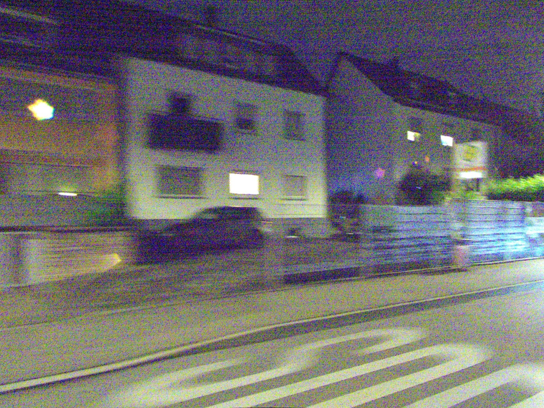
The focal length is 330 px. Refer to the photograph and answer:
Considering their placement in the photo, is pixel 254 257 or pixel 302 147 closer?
pixel 254 257

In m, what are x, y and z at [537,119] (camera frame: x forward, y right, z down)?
(23.48, 18.46, -5.65)

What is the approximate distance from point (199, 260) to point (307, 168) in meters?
9.68

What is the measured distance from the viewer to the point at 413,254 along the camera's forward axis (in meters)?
8.90

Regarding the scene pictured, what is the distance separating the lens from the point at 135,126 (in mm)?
12938

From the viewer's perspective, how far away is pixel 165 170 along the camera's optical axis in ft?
44.3

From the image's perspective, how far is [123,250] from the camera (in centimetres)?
811

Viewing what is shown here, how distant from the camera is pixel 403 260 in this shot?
874 centimetres

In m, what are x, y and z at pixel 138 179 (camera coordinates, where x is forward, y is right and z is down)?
(12.99, -5.18, -0.93)

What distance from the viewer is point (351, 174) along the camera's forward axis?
900 inches

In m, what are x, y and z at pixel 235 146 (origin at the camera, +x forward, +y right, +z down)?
(14.93, -1.63, -2.48)

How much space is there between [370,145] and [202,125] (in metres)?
12.1

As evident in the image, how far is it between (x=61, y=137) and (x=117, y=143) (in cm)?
197

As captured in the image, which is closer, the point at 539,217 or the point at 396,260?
the point at 396,260

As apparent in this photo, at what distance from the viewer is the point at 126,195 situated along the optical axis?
8.62m

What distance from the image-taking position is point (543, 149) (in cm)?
2314

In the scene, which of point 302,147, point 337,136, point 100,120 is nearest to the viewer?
point 100,120

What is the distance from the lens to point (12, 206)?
37.9 feet

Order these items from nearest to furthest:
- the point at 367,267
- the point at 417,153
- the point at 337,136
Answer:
the point at 367,267 → the point at 417,153 → the point at 337,136

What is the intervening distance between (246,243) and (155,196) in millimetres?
4224

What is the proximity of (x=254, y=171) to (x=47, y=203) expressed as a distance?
8193 mm

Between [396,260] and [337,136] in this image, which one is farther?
[337,136]

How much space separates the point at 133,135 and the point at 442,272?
11381 millimetres
